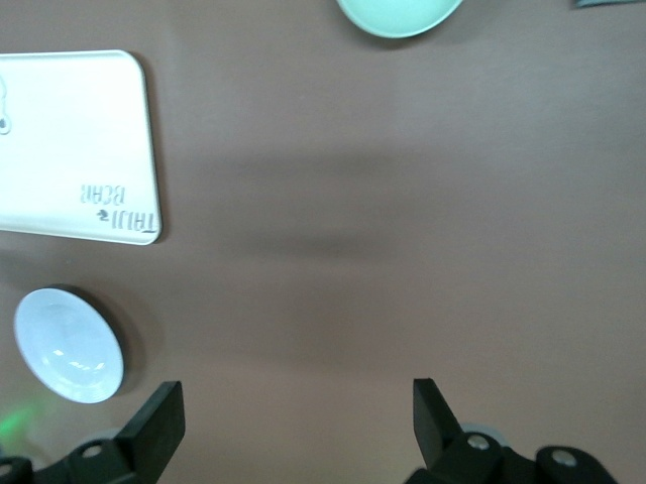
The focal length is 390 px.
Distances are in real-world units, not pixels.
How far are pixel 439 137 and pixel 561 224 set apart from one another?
0.17m

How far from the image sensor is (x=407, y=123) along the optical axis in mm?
445

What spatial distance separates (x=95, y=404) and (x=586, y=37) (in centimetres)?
93.7

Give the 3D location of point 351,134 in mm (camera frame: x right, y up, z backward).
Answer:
(31, 130, -465)

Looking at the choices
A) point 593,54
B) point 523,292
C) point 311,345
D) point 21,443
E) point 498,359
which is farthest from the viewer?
point 21,443

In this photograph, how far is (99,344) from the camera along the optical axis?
660mm

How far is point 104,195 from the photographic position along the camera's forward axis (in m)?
0.58

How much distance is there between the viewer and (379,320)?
52.5 cm

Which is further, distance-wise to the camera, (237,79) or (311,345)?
(311,345)

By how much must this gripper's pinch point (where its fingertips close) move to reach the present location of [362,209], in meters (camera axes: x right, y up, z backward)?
(0.057, 0.103, -0.324)

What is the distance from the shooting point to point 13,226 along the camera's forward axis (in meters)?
0.65

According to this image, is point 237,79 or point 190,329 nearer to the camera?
point 237,79

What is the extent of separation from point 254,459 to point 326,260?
1.295ft

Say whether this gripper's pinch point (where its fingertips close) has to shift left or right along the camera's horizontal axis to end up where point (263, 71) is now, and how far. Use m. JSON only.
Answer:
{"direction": "left", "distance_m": 0.064}

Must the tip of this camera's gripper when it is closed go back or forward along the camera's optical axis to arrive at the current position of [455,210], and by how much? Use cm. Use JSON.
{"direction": "forward", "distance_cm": 29.3}

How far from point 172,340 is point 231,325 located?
12.1cm

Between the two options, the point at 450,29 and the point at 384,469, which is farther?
the point at 384,469

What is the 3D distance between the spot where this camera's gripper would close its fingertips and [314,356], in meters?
0.42

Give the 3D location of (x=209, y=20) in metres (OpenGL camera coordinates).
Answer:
(-0.141, 0.272, -0.472)

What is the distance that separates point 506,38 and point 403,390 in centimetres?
44.9

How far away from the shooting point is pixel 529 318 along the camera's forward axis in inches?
18.51

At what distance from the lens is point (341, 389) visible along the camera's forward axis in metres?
0.57

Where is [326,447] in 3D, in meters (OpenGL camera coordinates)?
(0.002, -0.322, -0.613)

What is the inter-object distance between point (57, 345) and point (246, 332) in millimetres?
376

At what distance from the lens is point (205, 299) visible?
595 mm

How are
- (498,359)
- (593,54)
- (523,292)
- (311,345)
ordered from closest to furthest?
(593,54) → (523,292) → (498,359) → (311,345)

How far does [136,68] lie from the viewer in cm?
50.5
